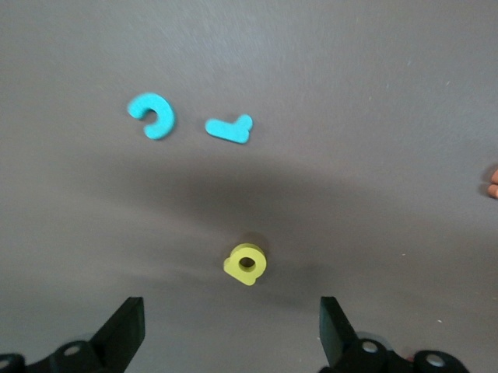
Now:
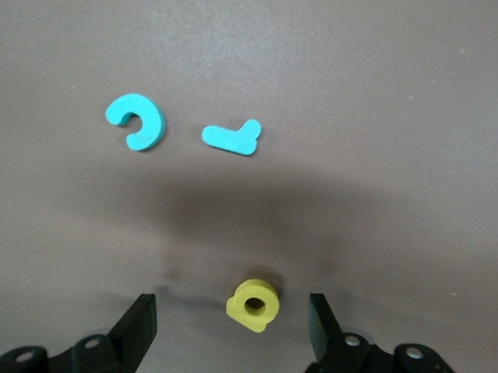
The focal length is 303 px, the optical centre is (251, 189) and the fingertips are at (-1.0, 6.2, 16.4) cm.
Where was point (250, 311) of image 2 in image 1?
[243, 268]
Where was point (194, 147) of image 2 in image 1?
[198, 136]
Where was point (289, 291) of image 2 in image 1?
[275, 254]
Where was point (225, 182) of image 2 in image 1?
[223, 164]
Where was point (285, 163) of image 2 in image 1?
[271, 150]
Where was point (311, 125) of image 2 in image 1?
[293, 120]
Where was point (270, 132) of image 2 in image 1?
[259, 125]
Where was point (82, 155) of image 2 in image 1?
[107, 143]
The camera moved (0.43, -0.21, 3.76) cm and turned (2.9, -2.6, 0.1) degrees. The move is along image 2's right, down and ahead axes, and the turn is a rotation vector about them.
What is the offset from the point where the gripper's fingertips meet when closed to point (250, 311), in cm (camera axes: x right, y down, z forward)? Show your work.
Same point in image 1: (243, 268)
Lens distortion: small
Without the rotation = (243, 268) rotated by (-2.9, 2.6, -0.1) degrees = (257, 285)
Disparity in y = 285 - 311 = -26 px
Pixels from centre = 285 - 189 = 96 px
Depth = (focal length * move down - pixels from centre * move ahead) / disparity = (303 * (-0.21) - 96 * 3.76) / (-26) = (-63.63 - 360.96) / (-26) = -424.59 / (-26) = 16.3 cm
Right of the camera = (x - centre x) * depth / focal length = (250 - 251) * 16.3 / 303 = -0.1 cm
Down from the camera = (y - centre y) * depth / focal length = (311 - 189) * 16.3 / 303 = 6.6 cm
Offset = (right, down, depth) - fingertips = (-0.1, 6.6, 16.3) - (-1.0, 6.2, 16.4) = (0.9, 0.4, -0.1) cm
Between the fingers? yes
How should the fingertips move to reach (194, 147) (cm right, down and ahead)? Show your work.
Same point in image 1: (198, 136)
Lens distortion: small
Without the rotation = (198, 136) rotated by (-2.9, 2.6, -0.1) degrees = (212, 152)
Disparity in x = 212 - 194 = 18 px
Pixels from centre = 212 - 251 = -39 px
Depth = (focal length * move right - pixels from centre * move ahead) / disparity = (303 * 0.43 - (-39) * 3.76) / 18 = (130.29 - (-146.64)) / 18 = 276.93 / 18 = 15.4 cm
Right of the camera = (x - centre x) * depth / focal length = (194 - 251) * 15.4 / 303 = -2.9 cm
Down from the camera = (y - centre y) * depth / focal length = (147 - 189) * 15.4 / 303 = -2.1 cm
Offset = (right, down, depth) - fingertips = (-2.9, -2.1, 15.4) - (-1.0, 6.2, 16.4) = (-1.9, -8.3, -1.0) cm
Between the fingers? no
